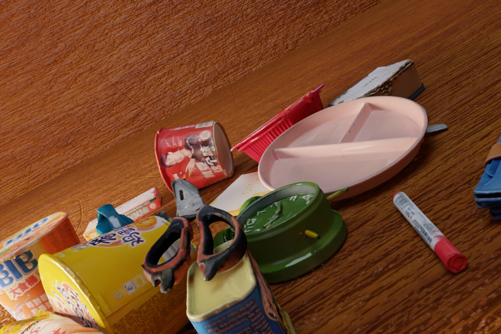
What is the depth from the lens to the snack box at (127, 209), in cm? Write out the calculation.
Edges: (83, 237), (159, 195)
True size across the line of sight: about 17.4 cm
Apparent size = sqrt((159 - 83)^2 + (237 - 195)^2) = 87 px
Focal length: about 470 px
Depth = focal length * true size / apparent size = 470 * 17.4 / 87 = 94.0 cm
